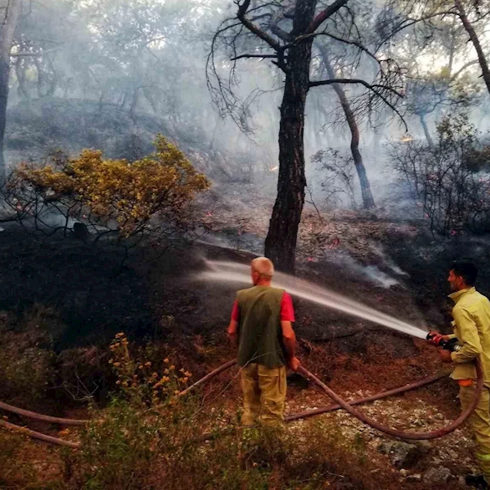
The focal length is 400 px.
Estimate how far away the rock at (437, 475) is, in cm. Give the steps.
Edge pixels: (422, 478), (451, 472)
Physical size ≈ 28.1 cm
Size in the image = sqrt((451 - 422)^2 + (478 - 472)^2) = 30 px
Depth = focal length * physical size / size in the image = 400 * 28.1 / 30 = 374.7 cm
